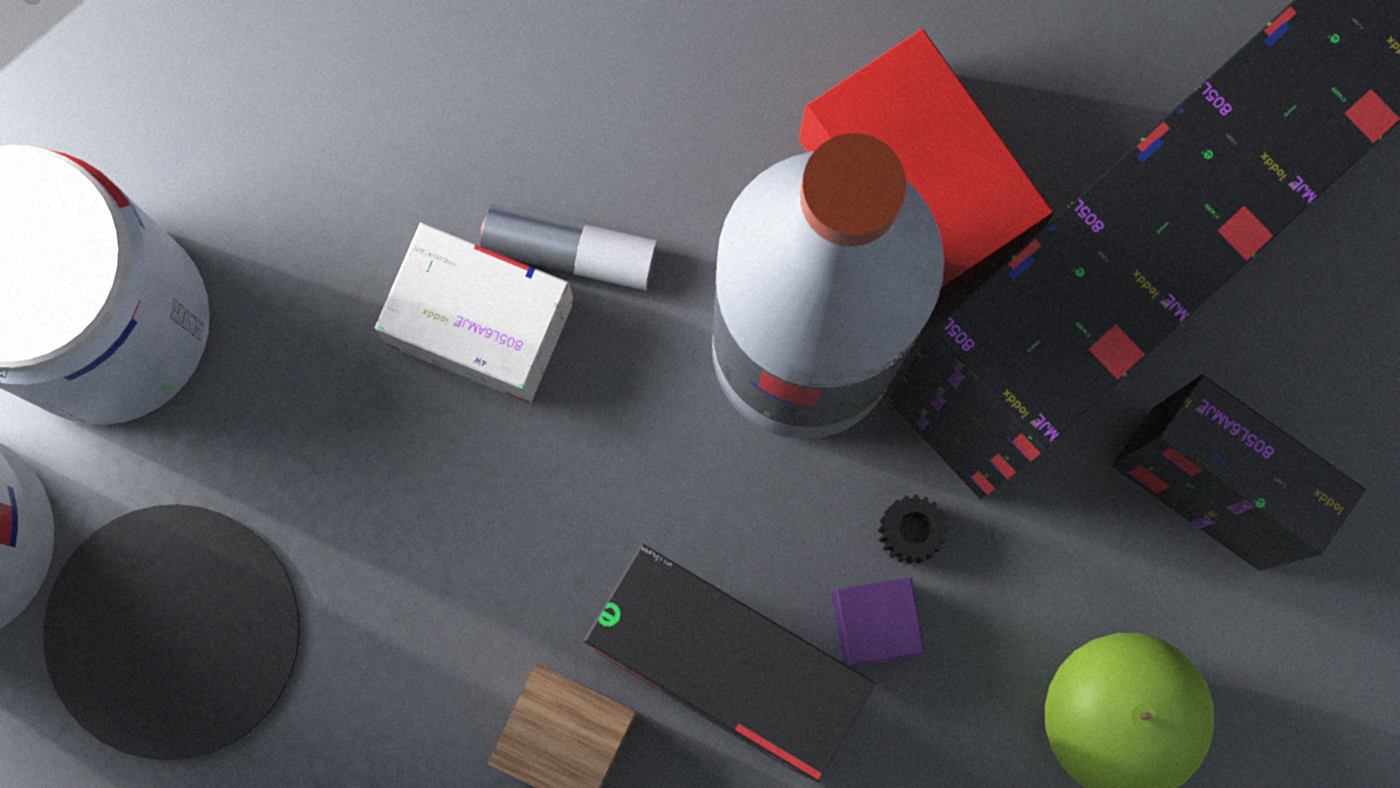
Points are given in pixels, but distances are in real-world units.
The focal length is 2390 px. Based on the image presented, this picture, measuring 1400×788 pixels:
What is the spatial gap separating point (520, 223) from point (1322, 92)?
1.071 ft

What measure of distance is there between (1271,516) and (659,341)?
260 mm

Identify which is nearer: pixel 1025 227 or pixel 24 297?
pixel 24 297

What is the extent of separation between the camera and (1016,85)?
1.00 m

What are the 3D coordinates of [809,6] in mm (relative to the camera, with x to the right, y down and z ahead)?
(46, -163, 1006)

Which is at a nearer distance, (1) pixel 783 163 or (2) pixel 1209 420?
(1) pixel 783 163

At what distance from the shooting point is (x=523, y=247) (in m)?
0.97

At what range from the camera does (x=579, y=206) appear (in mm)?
994

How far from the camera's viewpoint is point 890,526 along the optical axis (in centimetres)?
95.4

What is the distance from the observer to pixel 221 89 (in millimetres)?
1000

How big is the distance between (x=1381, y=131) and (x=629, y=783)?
387 mm

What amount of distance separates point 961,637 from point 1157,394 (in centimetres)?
12.9

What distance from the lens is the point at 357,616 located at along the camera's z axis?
3.182 ft

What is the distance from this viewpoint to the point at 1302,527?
878mm

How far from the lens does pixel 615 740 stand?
921 millimetres

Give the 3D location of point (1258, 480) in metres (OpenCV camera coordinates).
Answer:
(0.206, 0.032, 0.881)

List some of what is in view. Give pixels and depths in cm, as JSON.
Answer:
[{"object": "box", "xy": [938, 155], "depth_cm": 93.9}]
